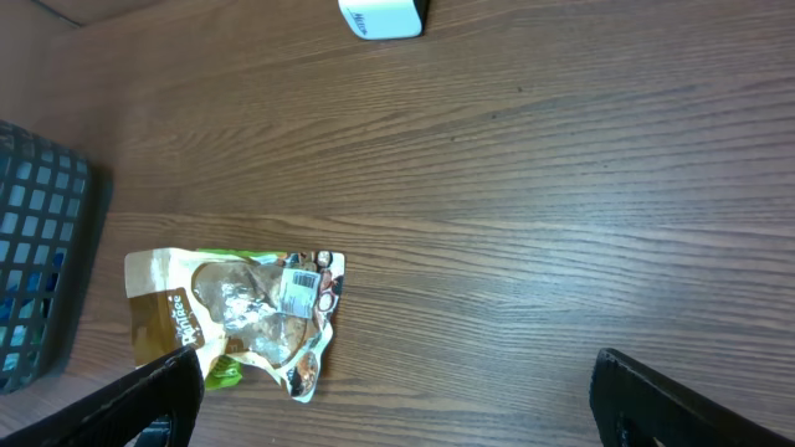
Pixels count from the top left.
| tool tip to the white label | 365 mm |
